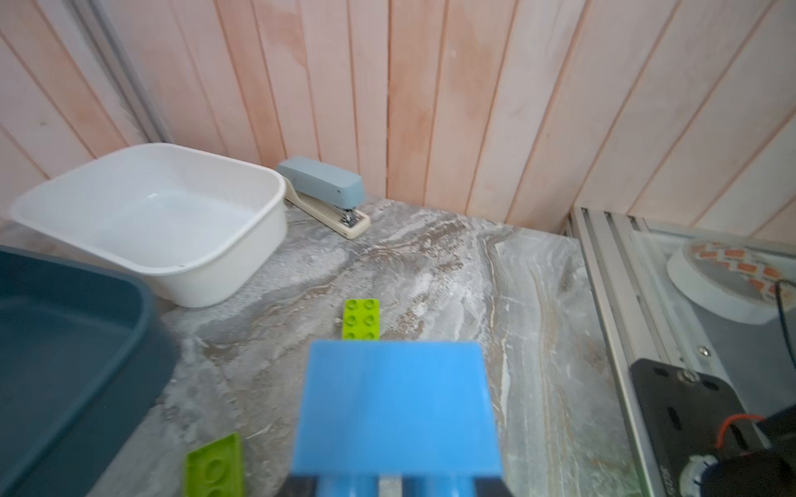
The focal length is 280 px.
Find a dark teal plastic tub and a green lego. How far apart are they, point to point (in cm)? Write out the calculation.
Dark teal plastic tub: at (89, 353), depth ≈ 23.7 cm
Green lego: at (360, 316), depth ≈ 24.9 cm
Gap in the image plane ≈ 23.1 cm
Depth gap = 24.9 − 23.7 = 1.2 cm
Total distance = √(gap in the image plane² + depth gap²) = √(23.1² + 1.2²) = 23.1 cm
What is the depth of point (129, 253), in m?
0.314
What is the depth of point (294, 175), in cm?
35.5
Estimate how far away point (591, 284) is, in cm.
30.9
